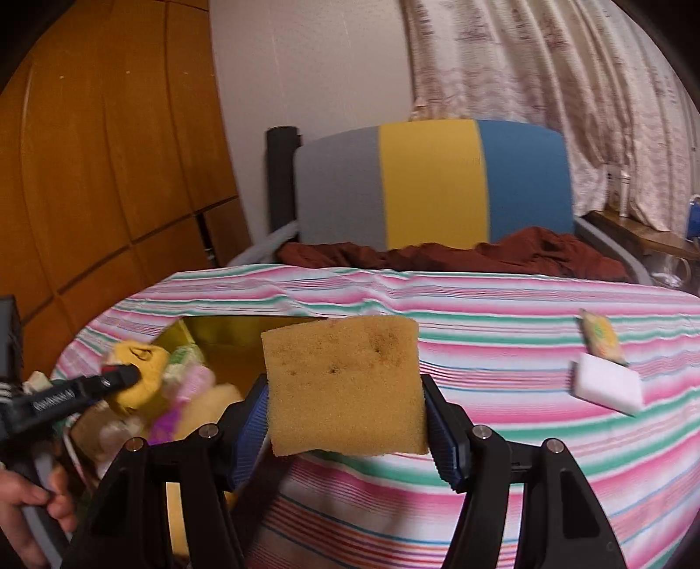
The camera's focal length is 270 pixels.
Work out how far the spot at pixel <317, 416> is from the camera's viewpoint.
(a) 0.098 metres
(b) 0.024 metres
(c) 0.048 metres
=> a
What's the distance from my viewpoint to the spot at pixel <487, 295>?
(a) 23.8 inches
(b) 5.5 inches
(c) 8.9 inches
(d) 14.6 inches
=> d
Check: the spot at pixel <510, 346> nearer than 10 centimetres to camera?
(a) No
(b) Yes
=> a
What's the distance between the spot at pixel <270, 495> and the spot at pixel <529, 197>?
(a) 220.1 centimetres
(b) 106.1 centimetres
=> b
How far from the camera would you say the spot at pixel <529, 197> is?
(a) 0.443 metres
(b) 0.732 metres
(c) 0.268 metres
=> b
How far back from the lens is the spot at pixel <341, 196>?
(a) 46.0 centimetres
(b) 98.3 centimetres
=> b
